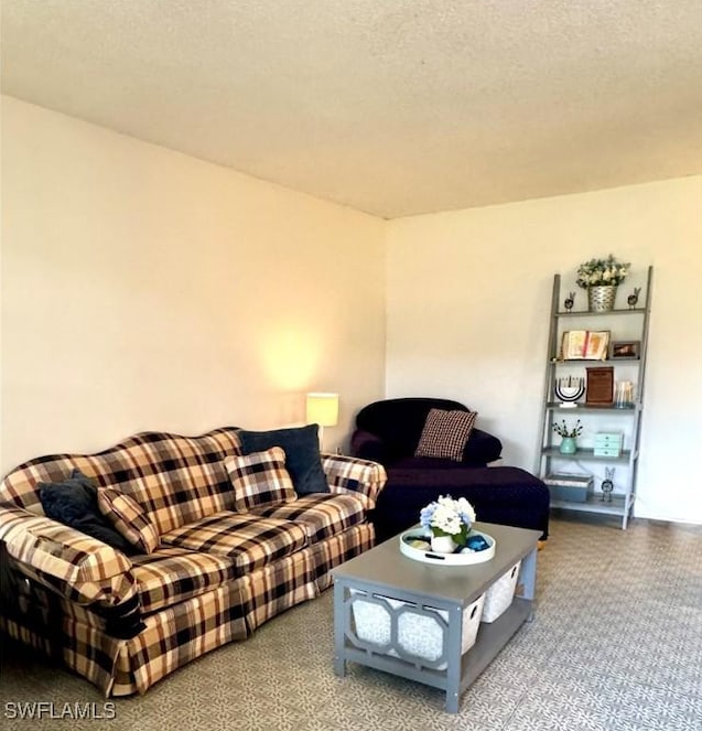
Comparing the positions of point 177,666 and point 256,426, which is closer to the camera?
point 177,666

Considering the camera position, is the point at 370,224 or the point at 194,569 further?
the point at 370,224

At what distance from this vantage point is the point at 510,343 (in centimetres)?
502

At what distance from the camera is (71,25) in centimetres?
211

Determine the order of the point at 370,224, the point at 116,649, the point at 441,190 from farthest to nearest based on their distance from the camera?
the point at 370,224
the point at 441,190
the point at 116,649

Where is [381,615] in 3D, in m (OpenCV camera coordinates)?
(0.12, 0.99, 2.34)

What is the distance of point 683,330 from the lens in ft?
14.3

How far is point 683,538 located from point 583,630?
173 centimetres

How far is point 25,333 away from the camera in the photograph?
279 cm

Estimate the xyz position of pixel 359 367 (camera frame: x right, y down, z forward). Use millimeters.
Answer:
(77, 19, 5230)

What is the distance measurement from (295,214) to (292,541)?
248 centimetres

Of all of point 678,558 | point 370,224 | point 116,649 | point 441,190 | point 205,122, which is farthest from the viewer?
point 370,224

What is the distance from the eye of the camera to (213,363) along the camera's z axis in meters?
3.78

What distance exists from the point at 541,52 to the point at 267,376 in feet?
8.65

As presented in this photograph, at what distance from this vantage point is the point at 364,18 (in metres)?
2.07

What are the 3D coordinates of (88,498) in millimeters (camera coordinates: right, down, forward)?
(-1134, 576, 2572)

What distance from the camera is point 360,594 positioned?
2.37 metres

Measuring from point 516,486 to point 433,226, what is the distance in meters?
2.58

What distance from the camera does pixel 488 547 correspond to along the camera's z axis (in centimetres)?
256

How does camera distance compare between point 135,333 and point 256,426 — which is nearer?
point 135,333

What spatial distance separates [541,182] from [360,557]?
3.07 metres

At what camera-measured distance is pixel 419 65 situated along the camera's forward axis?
2450mm

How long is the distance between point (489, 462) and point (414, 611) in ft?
8.35
